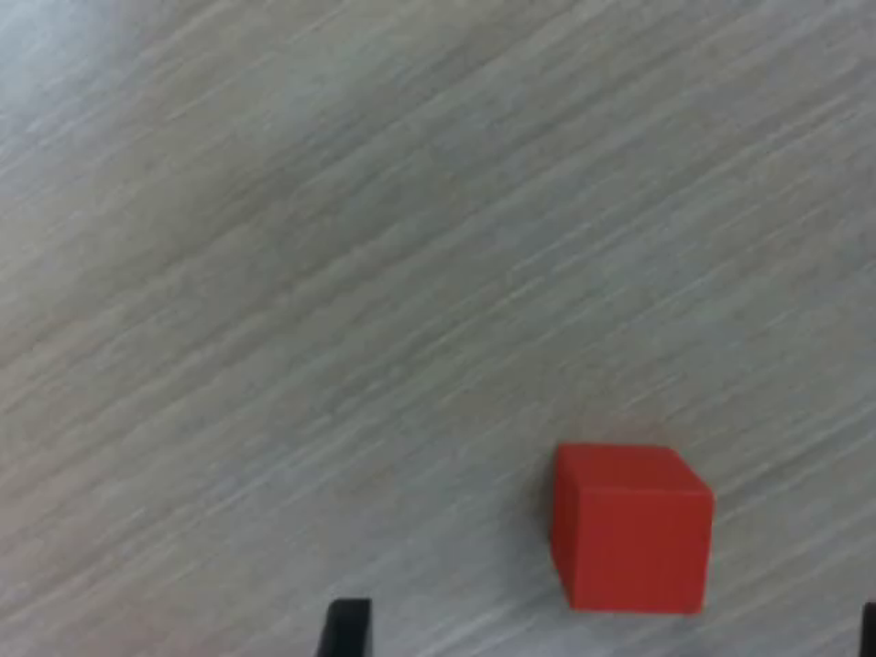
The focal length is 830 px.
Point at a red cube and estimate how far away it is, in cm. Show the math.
Pixel: (631, 537)
Opposite edges: (630, 610), (635, 446)
Size in the image = √((635 - 630)² + (610 - 446)²) = 164 px
Physical size ≈ 3.4 cm
Distance from the camera = focal length · physical size / size in the image = 830 · 3.4 / 164 = 17.2 cm
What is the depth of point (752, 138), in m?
0.170
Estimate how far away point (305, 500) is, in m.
0.184
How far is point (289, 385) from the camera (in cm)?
17.9
